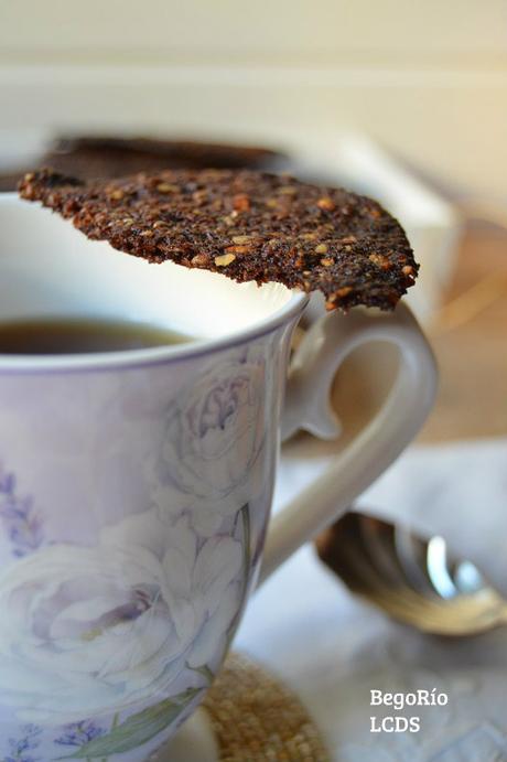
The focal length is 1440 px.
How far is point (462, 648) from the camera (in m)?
0.349
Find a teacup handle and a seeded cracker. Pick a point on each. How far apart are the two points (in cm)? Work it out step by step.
Teacup handle: at (326, 425), depth: about 31.2 cm
Seeded cracker: at (244, 229), depth: about 28.8 cm
Gap in the image plane: about 4.3 cm
Depth gap = 31.2 - 28.8 = 2.4 cm
Distance = sqrt(gap in the image plane^2 + depth gap^2) = sqrt(4.3^2 + 2.4^2) = 4.9 cm
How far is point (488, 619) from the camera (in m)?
0.353
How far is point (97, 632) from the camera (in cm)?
26.2
